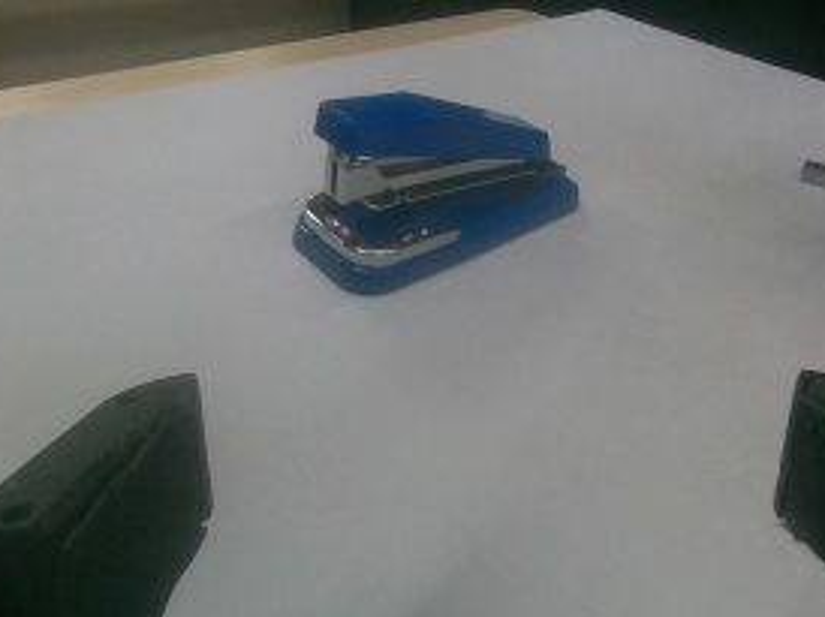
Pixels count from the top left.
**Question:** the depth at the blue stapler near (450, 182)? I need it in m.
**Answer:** About 0.270 m from the camera.

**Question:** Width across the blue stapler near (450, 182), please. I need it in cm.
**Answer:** The blue stapler near (450, 182): about 7.0 cm.

